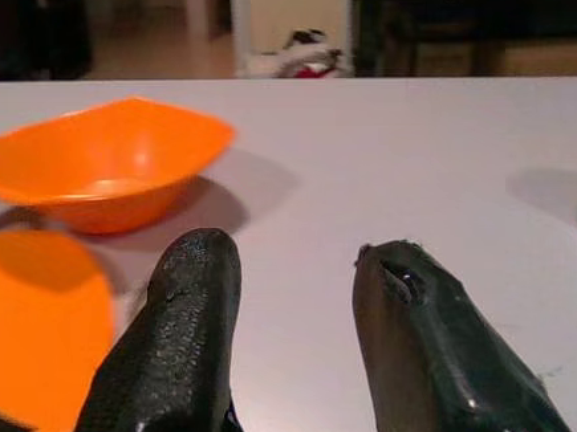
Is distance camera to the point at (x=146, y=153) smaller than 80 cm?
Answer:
Yep.
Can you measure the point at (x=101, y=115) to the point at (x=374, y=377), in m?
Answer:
0.439 m.
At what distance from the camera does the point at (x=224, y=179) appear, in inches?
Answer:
18.9 in.
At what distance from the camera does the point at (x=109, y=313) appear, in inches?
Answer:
11.7 in.
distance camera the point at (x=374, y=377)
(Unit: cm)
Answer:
8.5 cm.
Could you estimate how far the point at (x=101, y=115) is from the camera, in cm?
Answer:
46.9 cm.
